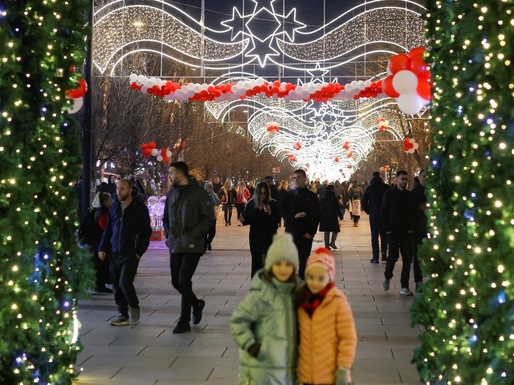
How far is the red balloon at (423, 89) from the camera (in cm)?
1153.1
